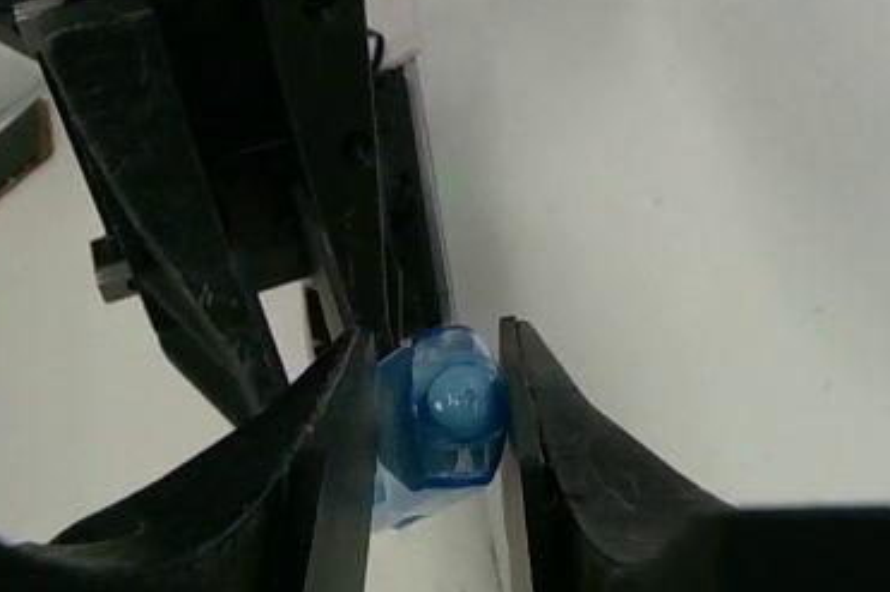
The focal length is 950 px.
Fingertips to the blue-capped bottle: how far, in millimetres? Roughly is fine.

18 millimeters

